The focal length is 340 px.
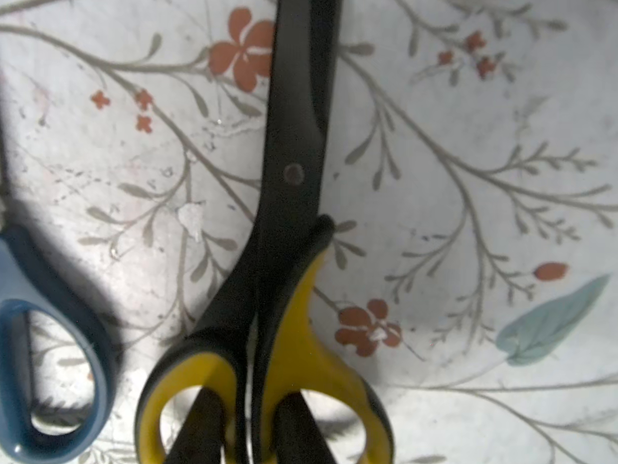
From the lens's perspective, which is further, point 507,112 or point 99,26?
point 507,112

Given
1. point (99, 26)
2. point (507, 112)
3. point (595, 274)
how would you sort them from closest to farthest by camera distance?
point (99, 26), point (507, 112), point (595, 274)

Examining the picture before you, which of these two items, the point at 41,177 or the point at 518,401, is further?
the point at 518,401

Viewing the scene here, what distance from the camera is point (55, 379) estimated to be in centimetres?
9.5

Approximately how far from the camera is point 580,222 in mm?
99

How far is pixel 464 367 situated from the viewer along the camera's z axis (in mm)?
112

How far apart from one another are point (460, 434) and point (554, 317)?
46 millimetres

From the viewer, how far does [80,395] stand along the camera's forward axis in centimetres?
9.9

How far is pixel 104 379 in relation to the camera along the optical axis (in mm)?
88

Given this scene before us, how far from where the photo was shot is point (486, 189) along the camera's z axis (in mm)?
91

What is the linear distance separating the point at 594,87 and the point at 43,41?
123mm

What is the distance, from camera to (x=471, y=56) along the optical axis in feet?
0.259

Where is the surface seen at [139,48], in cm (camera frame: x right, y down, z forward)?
(-3.7, -3.7, 6.7)

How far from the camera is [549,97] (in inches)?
3.35

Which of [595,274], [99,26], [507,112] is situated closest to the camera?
[99,26]

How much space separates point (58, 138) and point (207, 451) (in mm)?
72

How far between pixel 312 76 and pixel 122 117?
44 millimetres

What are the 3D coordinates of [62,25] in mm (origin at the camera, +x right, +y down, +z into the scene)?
(-53, -42, 63)

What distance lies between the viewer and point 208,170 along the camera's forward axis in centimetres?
7.9

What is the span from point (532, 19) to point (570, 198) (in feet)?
0.137

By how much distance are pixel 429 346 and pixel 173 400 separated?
79 millimetres

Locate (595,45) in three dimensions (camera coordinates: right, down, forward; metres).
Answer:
(0.061, -0.038, 0.082)
